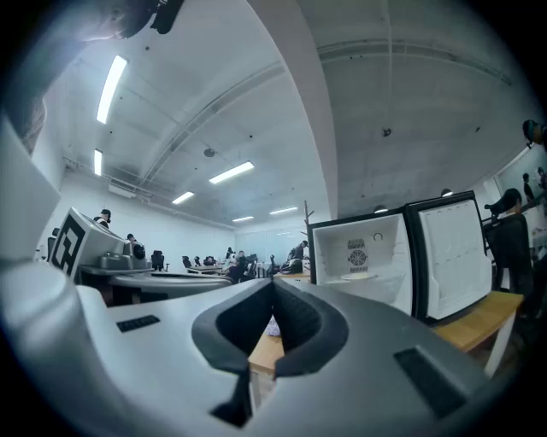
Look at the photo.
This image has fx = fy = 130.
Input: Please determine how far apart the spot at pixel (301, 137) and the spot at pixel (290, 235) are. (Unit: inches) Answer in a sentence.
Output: The spot at pixel (301, 137) and the spot at pixel (290, 235) sit about 143.9 in from each other.
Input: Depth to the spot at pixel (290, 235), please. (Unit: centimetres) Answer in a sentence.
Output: From where the picture was taken, the spot at pixel (290, 235) is about 522.0 cm away.
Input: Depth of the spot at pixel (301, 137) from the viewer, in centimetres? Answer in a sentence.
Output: From the lens, the spot at pixel (301, 137) is about 256.9 cm away.
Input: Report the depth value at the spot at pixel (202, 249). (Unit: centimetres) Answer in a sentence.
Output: The spot at pixel (202, 249) lies at roughly 499.4 cm from the camera.
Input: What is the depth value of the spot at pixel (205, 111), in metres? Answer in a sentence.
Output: The distance between the lens and the spot at pixel (205, 111) is 1.654 m.
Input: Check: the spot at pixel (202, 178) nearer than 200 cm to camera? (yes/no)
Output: No.
